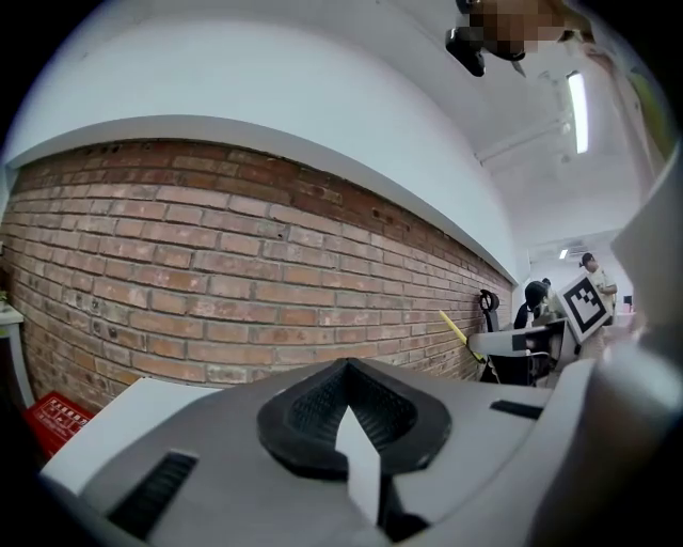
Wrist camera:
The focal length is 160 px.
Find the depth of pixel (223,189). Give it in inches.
14.4 in
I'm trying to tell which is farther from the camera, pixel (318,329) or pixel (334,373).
Pixel (318,329)
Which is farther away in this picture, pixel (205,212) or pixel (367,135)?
Pixel (367,135)
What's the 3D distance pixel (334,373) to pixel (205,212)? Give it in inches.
19.8 in
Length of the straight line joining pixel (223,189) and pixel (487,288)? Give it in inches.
75.1 in
